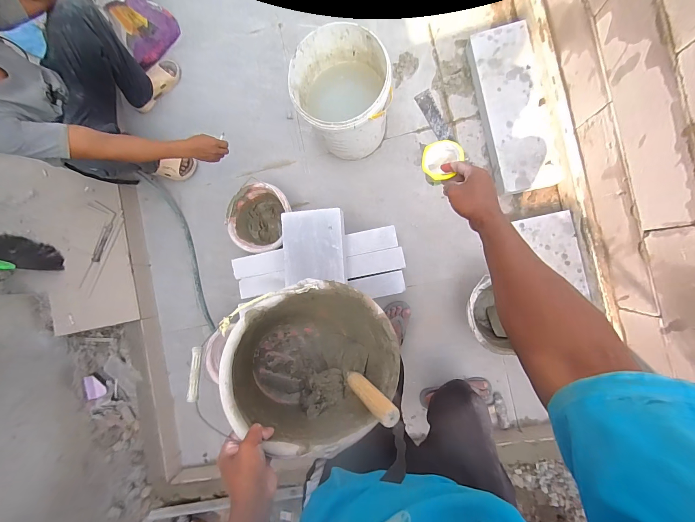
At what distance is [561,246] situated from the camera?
3.559ft

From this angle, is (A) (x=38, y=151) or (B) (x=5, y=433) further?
(B) (x=5, y=433)

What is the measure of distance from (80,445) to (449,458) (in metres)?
1.62

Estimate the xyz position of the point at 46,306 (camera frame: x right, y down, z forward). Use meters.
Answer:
(-1.258, 0.189, 1.311)

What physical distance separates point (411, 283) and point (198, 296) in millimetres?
889

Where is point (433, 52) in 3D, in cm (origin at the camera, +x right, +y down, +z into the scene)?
(33.9, -82.0, 123.2)

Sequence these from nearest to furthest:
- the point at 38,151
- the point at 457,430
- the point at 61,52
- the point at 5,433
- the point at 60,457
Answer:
the point at 457,430 < the point at 38,151 < the point at 61,52 < the point at 5,433 < the point at 60,457

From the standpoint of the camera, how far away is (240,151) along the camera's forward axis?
1.31 metres

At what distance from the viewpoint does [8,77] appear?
888mm

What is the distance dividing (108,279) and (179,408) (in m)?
0.62

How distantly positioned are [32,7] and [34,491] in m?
1.71

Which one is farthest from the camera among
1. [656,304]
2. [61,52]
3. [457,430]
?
[61,52]

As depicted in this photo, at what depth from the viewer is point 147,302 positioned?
1317mm

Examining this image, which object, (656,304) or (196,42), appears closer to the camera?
(656,304)

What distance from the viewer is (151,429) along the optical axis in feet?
4.17

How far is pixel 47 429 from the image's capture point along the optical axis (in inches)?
51.47

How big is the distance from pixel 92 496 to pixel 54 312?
0.81m

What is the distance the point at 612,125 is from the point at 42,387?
2239 mm

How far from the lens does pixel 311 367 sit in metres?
0.68

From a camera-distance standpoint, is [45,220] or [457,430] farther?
[45,220]

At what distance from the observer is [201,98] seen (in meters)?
1.35

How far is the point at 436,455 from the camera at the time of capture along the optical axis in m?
0.64

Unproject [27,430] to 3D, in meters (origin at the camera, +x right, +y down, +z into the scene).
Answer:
(-1.280, 0.677, 1.254)
